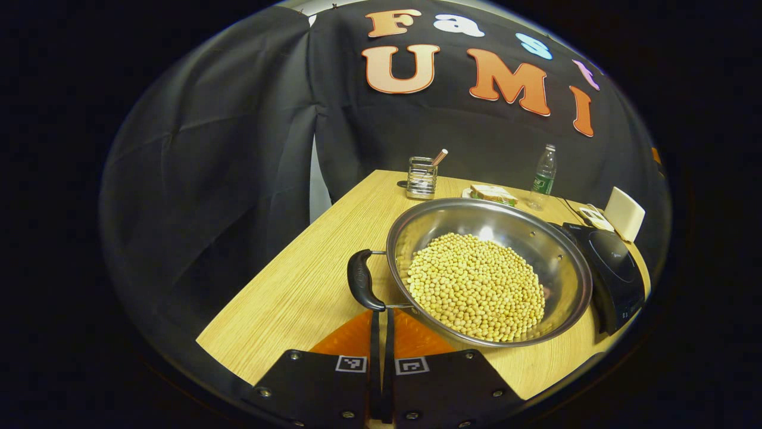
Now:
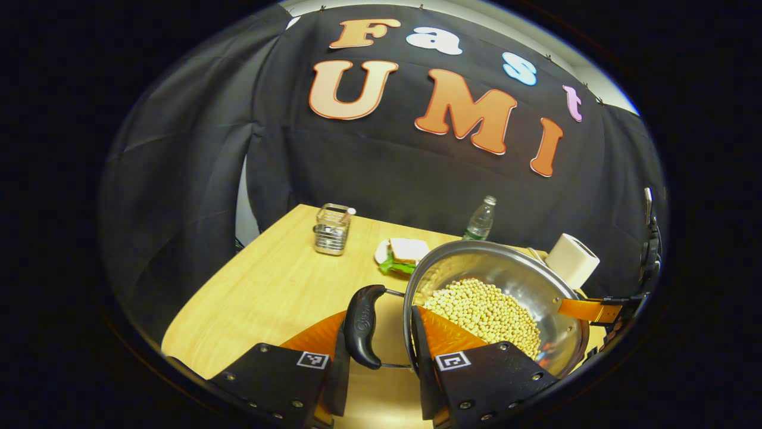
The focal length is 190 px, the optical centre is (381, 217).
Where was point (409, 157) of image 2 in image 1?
[471, 121]
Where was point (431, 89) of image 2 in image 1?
[474, 64]
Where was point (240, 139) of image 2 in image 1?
[307, 119]
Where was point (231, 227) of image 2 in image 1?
[304, 201]
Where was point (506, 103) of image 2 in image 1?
[538, 73]
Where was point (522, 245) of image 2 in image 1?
[582, 201]
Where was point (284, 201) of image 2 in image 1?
[355, 174]
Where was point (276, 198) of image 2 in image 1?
[347, 170]
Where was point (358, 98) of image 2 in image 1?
[414, 74]
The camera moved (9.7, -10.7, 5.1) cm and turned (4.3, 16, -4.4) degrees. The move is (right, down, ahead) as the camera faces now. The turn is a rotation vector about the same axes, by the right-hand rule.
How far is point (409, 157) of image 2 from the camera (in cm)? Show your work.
Same point in image 1: (471, 121)
Lens distortion: too large to triangulate
Estimated depth ~ 64.8 cm
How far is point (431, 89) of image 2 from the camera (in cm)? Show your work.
Same point in image 1: (474, 64)
Lens distortion: too large to triangulate
Estimated depth ~ 51.2 cm
